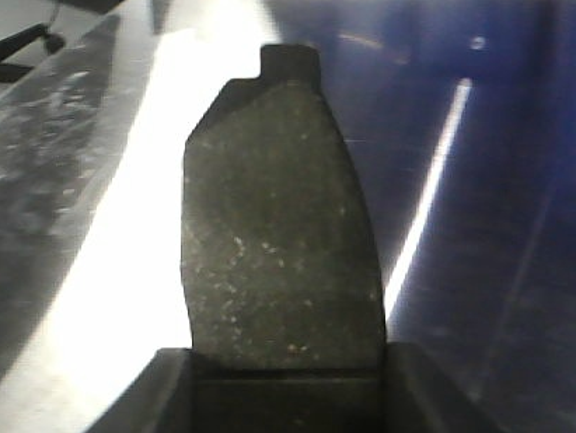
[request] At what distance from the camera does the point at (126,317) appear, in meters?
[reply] 0.374 m
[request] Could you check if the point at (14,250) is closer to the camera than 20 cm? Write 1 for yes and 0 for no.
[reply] 0
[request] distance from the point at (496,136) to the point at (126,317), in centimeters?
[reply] 25.3 cm
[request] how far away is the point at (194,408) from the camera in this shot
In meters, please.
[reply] 0.119 m
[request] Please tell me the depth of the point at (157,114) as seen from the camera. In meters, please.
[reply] 0.508 m
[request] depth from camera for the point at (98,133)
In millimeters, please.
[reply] 500 mm
